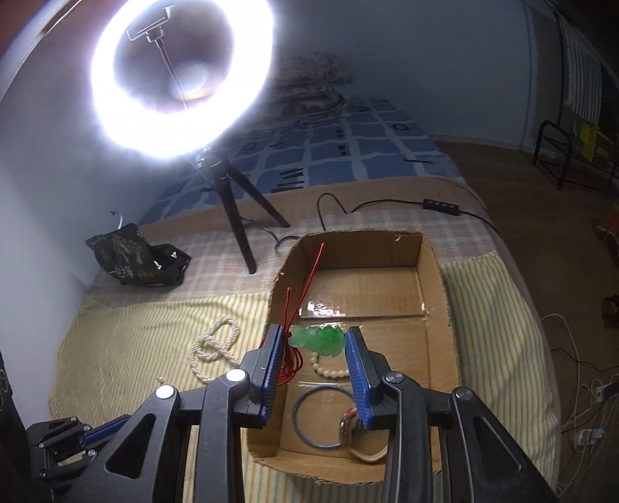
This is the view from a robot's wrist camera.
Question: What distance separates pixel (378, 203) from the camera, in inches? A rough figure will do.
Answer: Around 17 inches.

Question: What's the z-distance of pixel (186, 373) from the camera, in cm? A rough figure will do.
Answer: Around 28 centimetres.

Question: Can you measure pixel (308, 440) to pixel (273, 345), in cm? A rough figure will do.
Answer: Around 17 centimetres.

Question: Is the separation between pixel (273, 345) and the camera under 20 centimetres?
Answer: Yes.

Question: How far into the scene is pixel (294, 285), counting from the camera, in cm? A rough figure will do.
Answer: Around 30 centimetres.

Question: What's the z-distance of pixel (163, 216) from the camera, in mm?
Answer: Around 622 millimetres.

